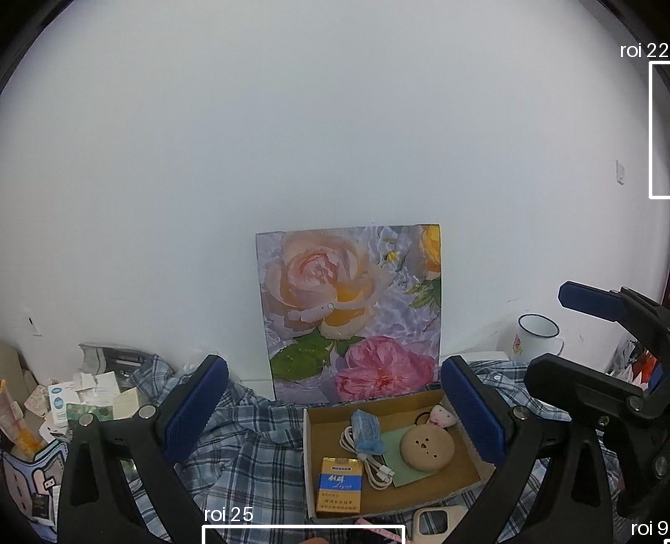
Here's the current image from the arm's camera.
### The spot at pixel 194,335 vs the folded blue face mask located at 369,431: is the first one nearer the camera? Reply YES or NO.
NO

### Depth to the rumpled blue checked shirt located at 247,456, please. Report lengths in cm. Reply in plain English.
The rumpled blue checked shirt located at 247,456 sits about 29.1 centimetres away.

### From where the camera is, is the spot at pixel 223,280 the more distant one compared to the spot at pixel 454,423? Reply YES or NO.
YES

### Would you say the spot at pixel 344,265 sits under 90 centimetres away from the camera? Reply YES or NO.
YES

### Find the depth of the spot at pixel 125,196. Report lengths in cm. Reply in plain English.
The camera is 33.9 centimetres from the spot at pixel 125,196.

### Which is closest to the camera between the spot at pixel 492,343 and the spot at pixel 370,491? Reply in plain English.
It's the spot at pixel 370,491.

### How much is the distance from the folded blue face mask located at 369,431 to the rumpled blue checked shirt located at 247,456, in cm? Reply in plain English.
About 17.8 centimetres, straight-line.

